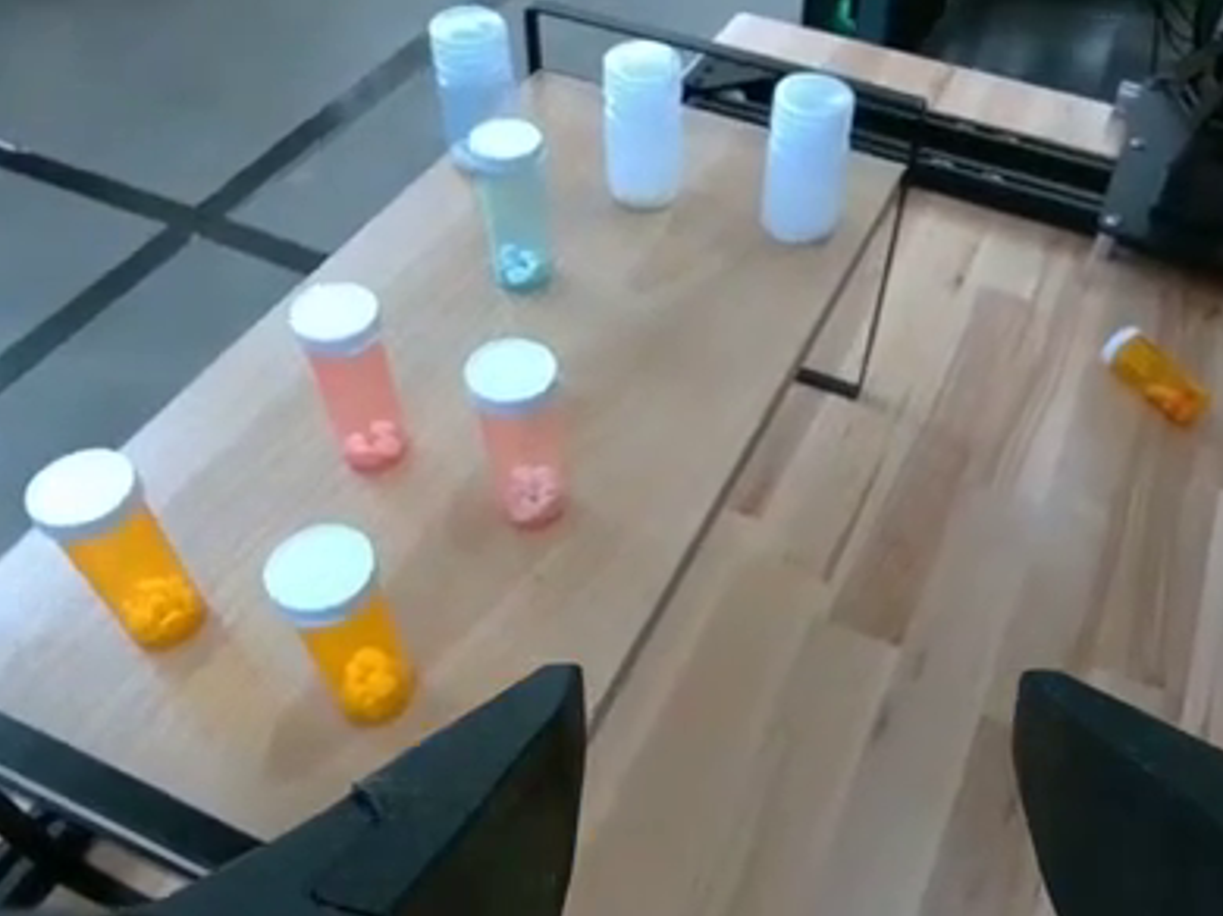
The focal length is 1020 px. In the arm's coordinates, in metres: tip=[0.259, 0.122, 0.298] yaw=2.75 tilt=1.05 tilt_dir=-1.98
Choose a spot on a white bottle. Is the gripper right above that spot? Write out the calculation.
White bottle: pixel (641, 64)
Where the gripper would land: below the image
Gap right in the image ~ -0.043 m
Gap up in the image ~ 0.356 m
Image right, in the arm's axes = (cos(yaw), sin(yaw)) = (cos(2.75), sin(2.75)) = (-0.924, 0.382)
Image up, in the arm's axes = (-sin(yaw), cos(yaw)) = (-0.382, -0.924)
Move = gap right * image right + gap up * image up = -0.043 * (-0.924, 0.382) + 0.356 * (-0.382, -0.924) = (-0.096, -0.345) m
Goal = tip + move = (0.259, 0.122) + (-0.096, -0.345) = (0.163, -0.223) m
Distance to move = sqrt((-0.096)**2 + (-0.345)**2) = 0.358 m
Lined up (within 0.02 m)? 0.358 >= 0.02, so no
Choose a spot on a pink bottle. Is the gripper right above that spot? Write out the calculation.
Pink bottle: pixel (333, 312)
Where the gripper would land: below the image
Gap right in the image ~ -0.127 m
Gap up in the image ~ 0.194 m
Image right, in the arm's axes = (cos(yaw), sin(yaw)) = (cos(2.75), sin(2.75)) = (-0.924, 0.382)
Image up, in the arm's axes = (-sin(yaw), cos(yaw)) = (-0.382, -0.924)
Move = gap right * image right + gap up * image up = -0.127 * (-0.924, 0.382) + 0.194 * (-0.382, -0.924) = (0.043, -0.228) m
Goal = tip + move = (0.259, 0.122) + (0.043, -0.228) = (0.302, -0.106) m
Distance to move = sqrt(0.043**2 + (-0.228)**2) = 0.232 m
Lined up (within 0.02 m)? 0.232 >= 0.02, so no
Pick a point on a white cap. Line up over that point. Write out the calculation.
White cap: pixel (321, 566)
Where the gripper would land: below the image
Gap right in the image ~ -0.107 m
Gap up in the image ~ 0.100 m
Image right, in the arm's axes = (cos(yaw), sin(yaw)) = (cos(2.75), sin(2.75)) = (-0.924, 0.382)
Image up, in the arm's axes = (-sin(yaw), cos(yaw)) = (-0.382, -0.924)
Move = gap right * image right + gap up * image up = -0.107 * (-0.924, 0.382) + 0.100 * (-0.382, -0.924) = (0.061, -0.133) m
Goal = tip + move = (0.259, 0.122) + (0.061, -0.133) = (0.320, -0.011) m
Distance to move = sqrt(0.061**2 + (-0.133)**2) = 0.146 m
Lined up to begin with (within 0.02 m)? 0.146 >= 0.02, so no
